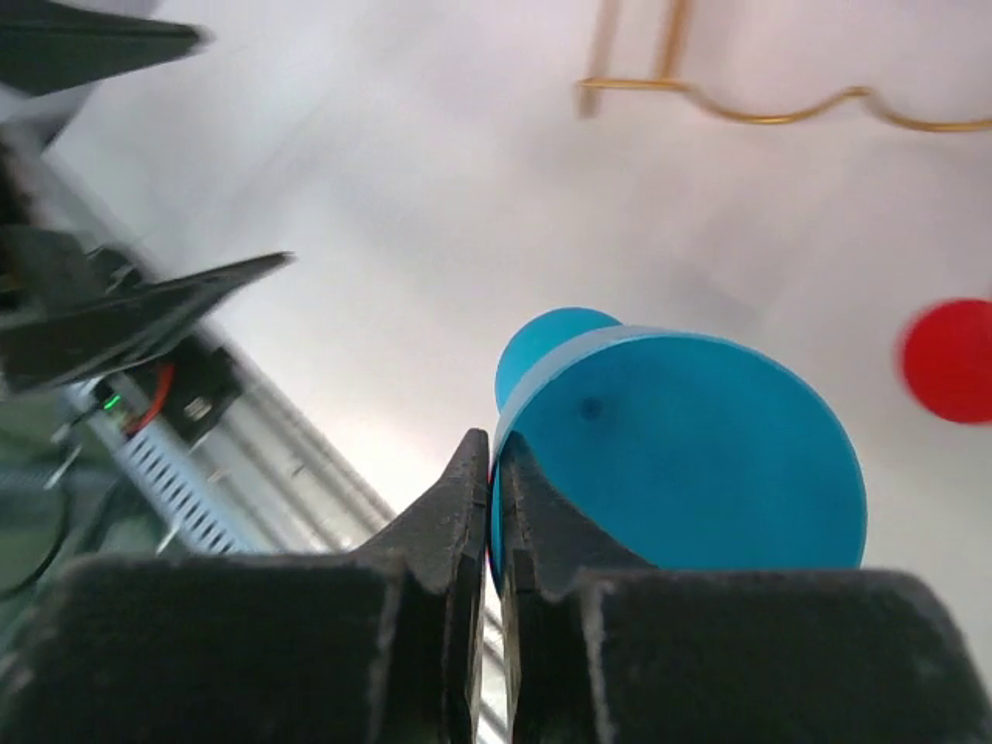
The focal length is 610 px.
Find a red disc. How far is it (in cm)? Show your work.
Pixel: (949, 341)
Opposite edges: (946, 303), (946, 419)
Size in the image = 419 − 303 = 116 px
Real size ≈ 7.0 cm
Distance from the camera = focal length × real size / size in the image = 610 × 7.0 / 116 = 36.8 cm
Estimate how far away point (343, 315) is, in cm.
46.9
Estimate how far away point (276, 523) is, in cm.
45.5
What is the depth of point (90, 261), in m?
0.255
